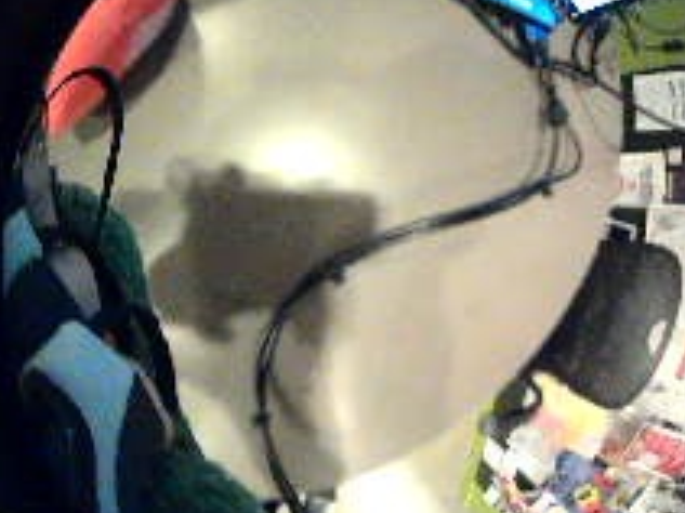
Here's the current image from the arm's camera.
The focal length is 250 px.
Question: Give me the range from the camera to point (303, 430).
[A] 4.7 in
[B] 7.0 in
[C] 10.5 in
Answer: [B]

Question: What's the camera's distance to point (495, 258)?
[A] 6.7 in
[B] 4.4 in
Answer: [A]

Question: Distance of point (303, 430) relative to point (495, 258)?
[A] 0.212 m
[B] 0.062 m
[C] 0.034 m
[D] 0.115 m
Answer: [A]

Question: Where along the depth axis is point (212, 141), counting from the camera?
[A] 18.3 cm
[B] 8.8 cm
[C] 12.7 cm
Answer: [C]

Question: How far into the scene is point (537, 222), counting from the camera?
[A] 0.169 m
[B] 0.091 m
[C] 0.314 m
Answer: [A]

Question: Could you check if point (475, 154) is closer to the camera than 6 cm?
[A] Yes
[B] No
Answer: [B]

